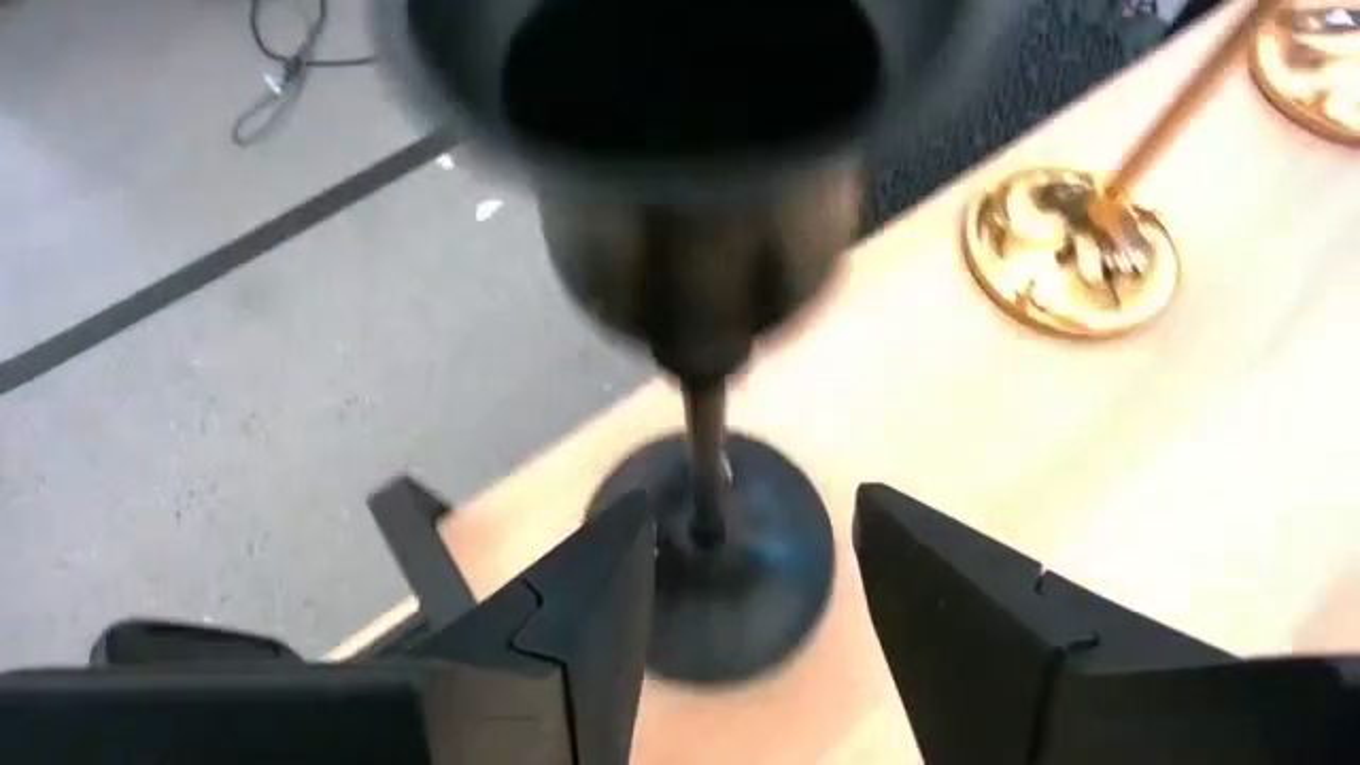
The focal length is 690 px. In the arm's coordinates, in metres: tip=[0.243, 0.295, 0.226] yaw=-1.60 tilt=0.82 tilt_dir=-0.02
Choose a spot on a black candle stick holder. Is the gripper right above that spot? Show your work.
Black candle stick holder: at (712, 542)
Going straight down, the gripper lands at: (729, 589)
Offset right in the picture ~ -0.003 m
Offset up in the picture ~ 0.010 m
Picture right, in the arm's axes = (cos(yaw), sin(yaw)) = (cos(-1.60), sin(-1.60)) = (-0.029, -1.000)
Picture up, in the arm's axes = (-sin(yaw), cos(yaw)) = (1.000, -0.029)
Move = offset right * picture right + offset up * picture up = -0.003 * (-0.029, -1.000) + 0.010 * (1.000, -0.029) = (0.010, 0.003) m
Target = tip + move = (0.243, 0.295) + (0.010, 0.003) = (0.253, 0.298) m
Length of the move = sqrt(0.010**2 + 0.003**2) = 0.010 m
Lined up (within 0.02 m)? 0.010 < 0.02, so yes
